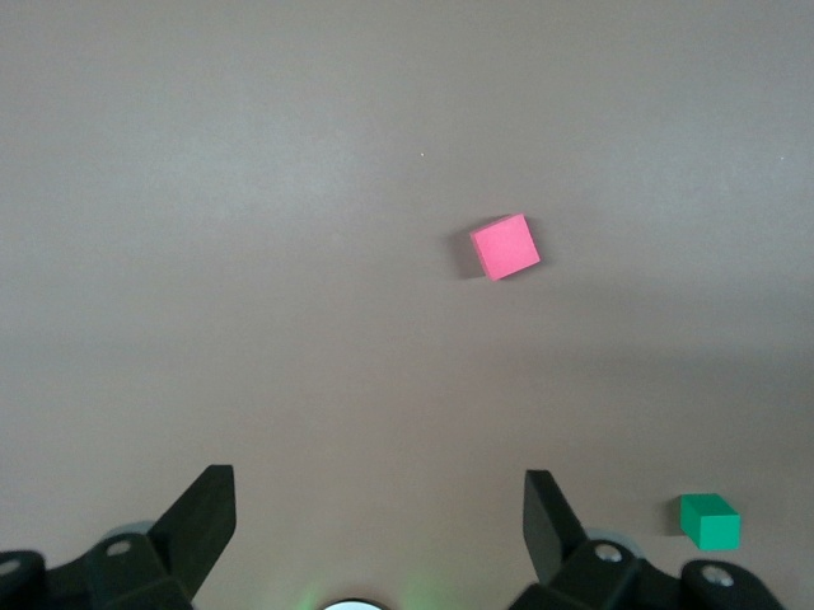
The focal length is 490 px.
On a mirror-reversed display of this view, which side of the pink cube seen at (504, 244) would the green cube seen at (710, 521) show up on, left or right? left
Looking from the camera, should the label 'the pink cube seen at (504, 244) is on the left of the green cube seen at (710, 521)' be rejected? no
